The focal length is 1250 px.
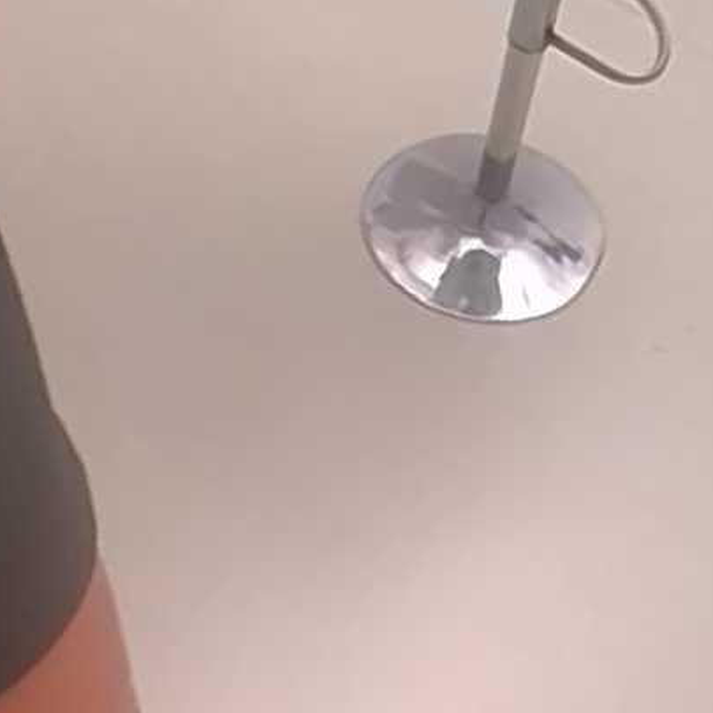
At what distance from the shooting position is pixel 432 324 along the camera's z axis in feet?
6.13

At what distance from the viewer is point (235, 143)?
2136 millimetres

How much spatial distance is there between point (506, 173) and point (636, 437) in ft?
1.54

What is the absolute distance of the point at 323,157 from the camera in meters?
2.01

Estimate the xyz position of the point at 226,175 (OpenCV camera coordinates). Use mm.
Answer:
(-220, -305, 2084)

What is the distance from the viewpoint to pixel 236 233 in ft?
6.59

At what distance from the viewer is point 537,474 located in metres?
1.84

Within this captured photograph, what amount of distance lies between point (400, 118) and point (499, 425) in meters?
0.50

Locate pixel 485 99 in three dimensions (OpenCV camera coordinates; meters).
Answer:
(0.187, -0.373, 1.789)

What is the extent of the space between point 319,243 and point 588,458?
0.52 m

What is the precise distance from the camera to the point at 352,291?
1.90 metres

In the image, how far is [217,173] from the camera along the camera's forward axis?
6.909 feet

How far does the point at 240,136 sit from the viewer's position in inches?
84.43

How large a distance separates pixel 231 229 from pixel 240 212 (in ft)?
0.12

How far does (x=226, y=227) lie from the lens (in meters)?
2.02

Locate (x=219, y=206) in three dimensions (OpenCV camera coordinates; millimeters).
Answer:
(-228, -248, 2056)

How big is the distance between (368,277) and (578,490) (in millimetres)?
440

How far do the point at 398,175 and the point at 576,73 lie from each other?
0.46 meters
